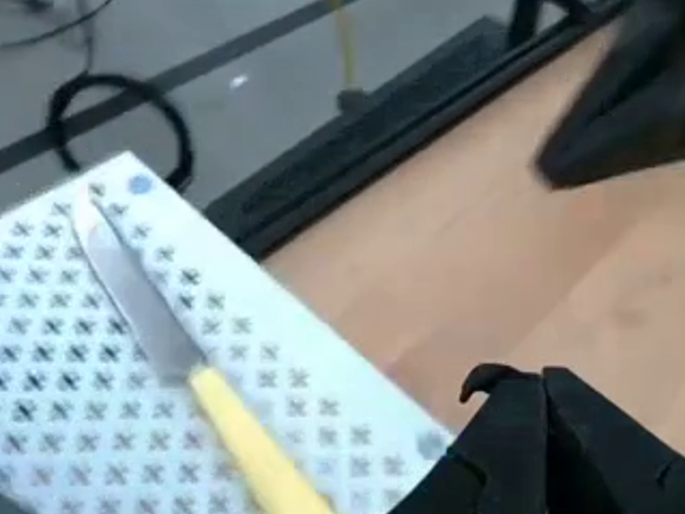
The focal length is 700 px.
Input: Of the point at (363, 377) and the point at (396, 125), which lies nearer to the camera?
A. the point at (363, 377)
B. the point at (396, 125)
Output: A.
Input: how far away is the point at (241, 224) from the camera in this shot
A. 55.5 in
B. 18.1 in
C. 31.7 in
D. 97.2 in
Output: B.
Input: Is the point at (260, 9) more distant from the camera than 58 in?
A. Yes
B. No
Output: A.
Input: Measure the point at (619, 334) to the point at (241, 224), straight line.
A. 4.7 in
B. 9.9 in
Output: B.
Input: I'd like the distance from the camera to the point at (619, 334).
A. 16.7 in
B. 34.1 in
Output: A.
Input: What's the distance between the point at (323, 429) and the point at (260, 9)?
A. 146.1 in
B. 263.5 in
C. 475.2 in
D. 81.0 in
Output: D.
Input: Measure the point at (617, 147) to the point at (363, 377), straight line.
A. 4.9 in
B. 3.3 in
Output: A.
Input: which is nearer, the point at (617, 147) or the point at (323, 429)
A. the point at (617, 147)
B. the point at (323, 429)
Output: A.
